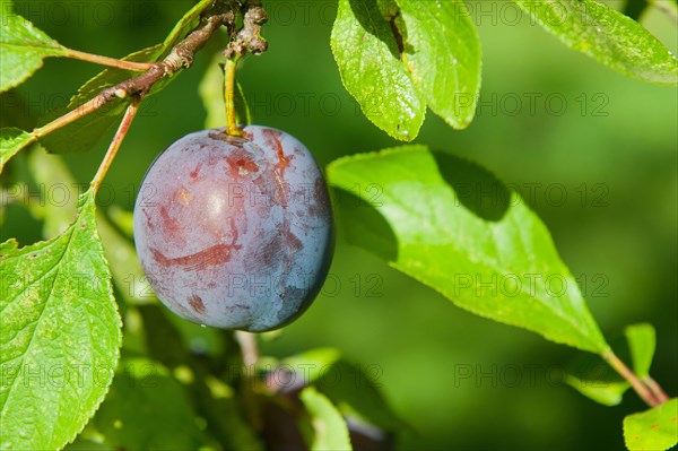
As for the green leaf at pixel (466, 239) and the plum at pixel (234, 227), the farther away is the green leaf.
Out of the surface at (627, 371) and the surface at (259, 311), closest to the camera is the surface at (259, 311).
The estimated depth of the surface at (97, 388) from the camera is 9.5 inches.
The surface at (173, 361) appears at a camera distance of 12.9 inches.
